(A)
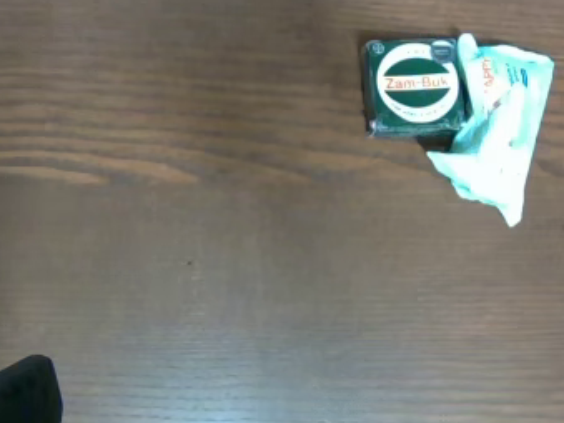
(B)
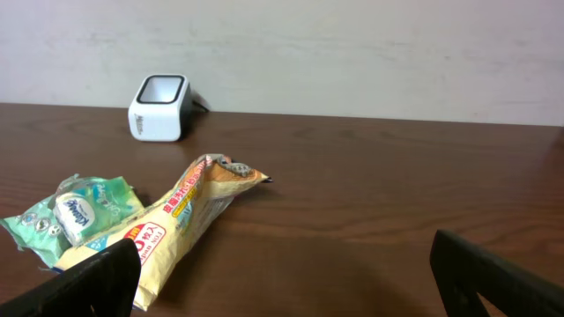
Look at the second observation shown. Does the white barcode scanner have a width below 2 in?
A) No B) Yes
A
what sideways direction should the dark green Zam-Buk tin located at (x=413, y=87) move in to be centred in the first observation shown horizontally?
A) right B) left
B
